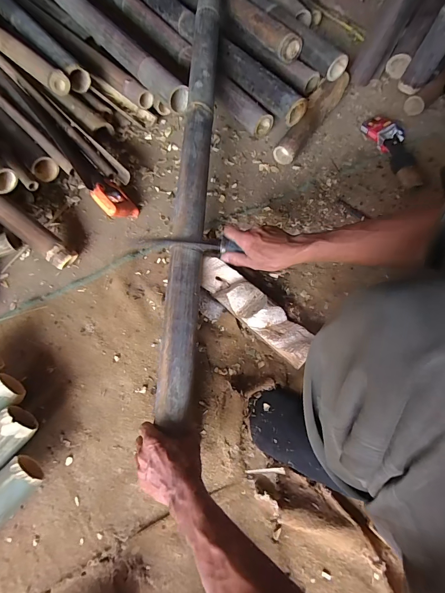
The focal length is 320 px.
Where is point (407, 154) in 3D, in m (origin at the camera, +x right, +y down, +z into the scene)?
(0.480, -0.371, 0.836)

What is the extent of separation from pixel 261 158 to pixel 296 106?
0.470 feet

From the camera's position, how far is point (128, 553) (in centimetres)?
51.0

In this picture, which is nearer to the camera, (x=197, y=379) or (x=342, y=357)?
(x=342, y=357)

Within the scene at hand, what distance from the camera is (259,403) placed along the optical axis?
0.589m

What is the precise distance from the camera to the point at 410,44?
0.940 meters

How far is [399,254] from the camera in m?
0.445

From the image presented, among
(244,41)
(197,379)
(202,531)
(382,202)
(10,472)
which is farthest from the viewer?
(244,41)

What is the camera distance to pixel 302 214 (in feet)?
2.581

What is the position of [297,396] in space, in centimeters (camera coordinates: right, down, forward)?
(13.6, 18.2, 58.7)

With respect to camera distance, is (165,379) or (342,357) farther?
(165,379)

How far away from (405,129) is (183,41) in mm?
700

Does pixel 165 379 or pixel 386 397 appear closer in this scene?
pixel 386 397

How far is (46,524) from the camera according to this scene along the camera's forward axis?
1.742 feet

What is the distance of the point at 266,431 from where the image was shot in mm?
566

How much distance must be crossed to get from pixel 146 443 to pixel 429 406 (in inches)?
16.50

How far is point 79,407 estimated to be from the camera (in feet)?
1.994

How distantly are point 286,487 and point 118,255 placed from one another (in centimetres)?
58.6

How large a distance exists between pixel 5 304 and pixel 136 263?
0.295 metres

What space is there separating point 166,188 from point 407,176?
59.1 cm

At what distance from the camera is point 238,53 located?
2.822ft

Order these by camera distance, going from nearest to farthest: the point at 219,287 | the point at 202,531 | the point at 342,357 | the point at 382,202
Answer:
the point at 342,357 < the point at 202,531 < the point at 219,287 < the point at 382,202

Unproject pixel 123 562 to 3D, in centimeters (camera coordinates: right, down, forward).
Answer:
(-15.7, 42.0, 50.7)
